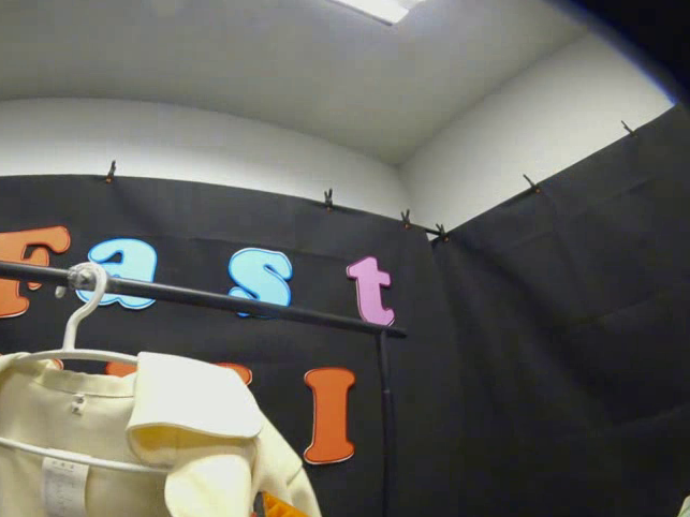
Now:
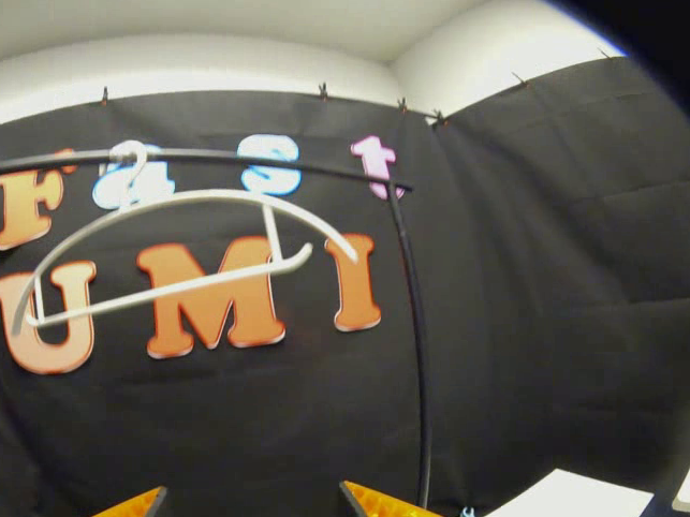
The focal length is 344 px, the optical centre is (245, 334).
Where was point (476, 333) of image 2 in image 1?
[452, 464]
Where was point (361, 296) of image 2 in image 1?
[335, 431]
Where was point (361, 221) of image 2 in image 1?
[345, 354]
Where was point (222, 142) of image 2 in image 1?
[217, 250]
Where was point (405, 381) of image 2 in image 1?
[369, 515]
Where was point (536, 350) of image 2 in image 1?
[512, 479]
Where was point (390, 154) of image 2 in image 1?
[385, 278]
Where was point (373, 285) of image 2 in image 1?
[349, 420]
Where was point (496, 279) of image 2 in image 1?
[478, 408]
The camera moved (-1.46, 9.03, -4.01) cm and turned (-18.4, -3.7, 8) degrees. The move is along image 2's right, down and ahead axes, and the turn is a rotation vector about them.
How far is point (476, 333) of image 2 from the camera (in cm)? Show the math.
Match in image 1: (452, 464)
Lens distortion: too large to triangulate
Estimated depth ≈ 106.1 cm
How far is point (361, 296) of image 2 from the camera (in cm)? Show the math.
Match in image 1: (335, 431)
Lens distortion: too large to triangulate
Estimated depth ≈ 98.8 cm
